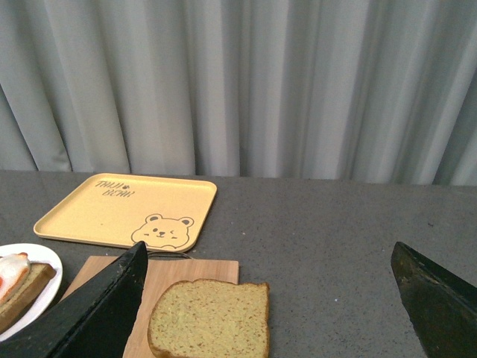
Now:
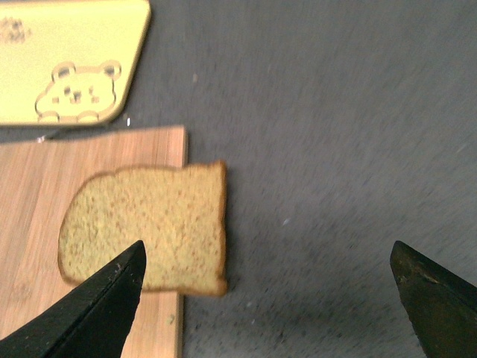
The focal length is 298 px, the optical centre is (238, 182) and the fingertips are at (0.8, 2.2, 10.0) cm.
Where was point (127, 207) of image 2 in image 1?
[201, 304]
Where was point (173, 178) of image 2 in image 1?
[233, 289]
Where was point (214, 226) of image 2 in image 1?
[261, 324]
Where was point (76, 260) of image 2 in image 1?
[161, 336]
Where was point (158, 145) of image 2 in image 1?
[220, 269]
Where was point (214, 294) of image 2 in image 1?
out of view
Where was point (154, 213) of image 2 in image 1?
[220, 310]
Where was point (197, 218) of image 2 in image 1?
[250, 317]
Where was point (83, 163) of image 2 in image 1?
[166, 275]
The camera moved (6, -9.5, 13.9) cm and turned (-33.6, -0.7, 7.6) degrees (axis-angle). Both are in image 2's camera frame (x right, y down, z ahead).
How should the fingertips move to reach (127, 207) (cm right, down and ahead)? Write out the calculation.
Same point in image 1: (201, 304)
Lens distortion: small
Without the rotation = (201, 304) rotated by (33.6, 0.7, -7.6) degrees = (211, 126)
Parallax in x = 211 - 127 = 84 px
Pixels from centre = 211 - 238 = -27 px
Depth = (focal length × move right - pixels from centre × move ahead) / parallax = (298 × 6 - (-27) × 13.9) / 84 = (1788 - (-375.3)) / 84 = 2163.3 / 84 = 25.8 cm
Right of the camera = (x - centre x) × depth / focal length = (127 - 238) × 25.8 / 298 = -9.6 cm
Down from the camera = (y - centre y) × depth / focal length = (207 - 182) × 25.8 / 298 = 2.2 cm
Offset = (right, down, depth) - fingertips = (-9.6, 2.2, 25.8) - (0.8, 2.2, 10.0) = (-10.4, 0.0, 15.8) cm
Between the fingers? no
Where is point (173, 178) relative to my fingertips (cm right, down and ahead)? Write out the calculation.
Same point in image 1: (233, 289)
Lens distortion: small
Without the rotation = (233, 289) rotated by (33.6, 0.7, -7.6) degrees = (239, 109)
Parallax in y = 109 - 178 = -69 px
Pixels from centre = 109 - 182 = -73 px
Depth = (focal length × move down - pixels from centre × move ahead) / parallax = (298 × (-9.5) - (-73) × 13.9) / (-69) = (-2831 - (-1014.7)) / (-69) = -1816.3 / (-69) = 26.3 cm
Right of the camera = (x - centre x) × depth / focal length = (173 - 238) × 26.3 / 298 = -5.7 cm
Down from the camera = (y - centre y) × depth / focal length = (178 - 182) × 26.3 / 298 = -0.4 cm
Offset = (right, down, depth) - fingertips = (-5.7, -0.4, 26.3) - (0.8, 2.2, 10.0) = (-6.5, -2.6, 16.3) cm
Between the fingers? no
